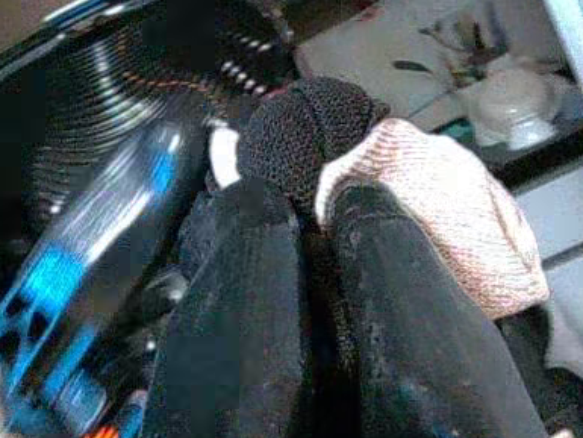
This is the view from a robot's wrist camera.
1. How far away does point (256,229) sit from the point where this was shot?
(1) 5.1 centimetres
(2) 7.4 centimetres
(2)
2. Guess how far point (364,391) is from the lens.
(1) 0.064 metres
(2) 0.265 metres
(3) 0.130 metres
(1)
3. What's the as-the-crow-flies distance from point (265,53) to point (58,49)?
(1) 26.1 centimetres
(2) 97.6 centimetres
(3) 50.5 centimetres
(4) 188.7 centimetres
(1)
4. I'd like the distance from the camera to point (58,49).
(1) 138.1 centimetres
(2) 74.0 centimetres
(2)
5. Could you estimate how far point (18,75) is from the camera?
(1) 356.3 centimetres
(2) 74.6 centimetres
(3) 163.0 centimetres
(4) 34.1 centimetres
(2)
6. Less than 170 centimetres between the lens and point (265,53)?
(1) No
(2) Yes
(2)
